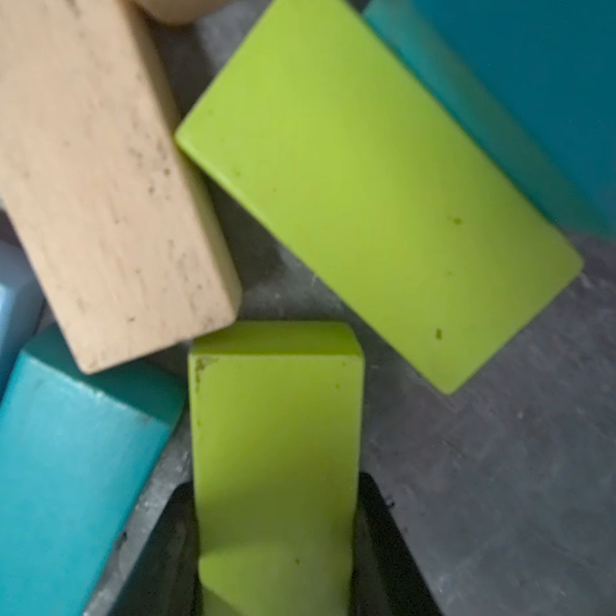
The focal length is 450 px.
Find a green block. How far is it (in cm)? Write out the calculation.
Location: (314, 128)
Edge pixels: (239, 49), (516, 332)
Size in the image = √((516 − 239)² + (332 − 49)²) = 396 px
Physical size ≈ 5.9 cm
Distance = focal length × physical size ÷ size in the image = 450 × 5.9 ÷ 396 = 6.7 cm
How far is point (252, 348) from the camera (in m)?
0.08
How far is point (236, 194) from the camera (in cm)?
6.8
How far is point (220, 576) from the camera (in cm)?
8.5
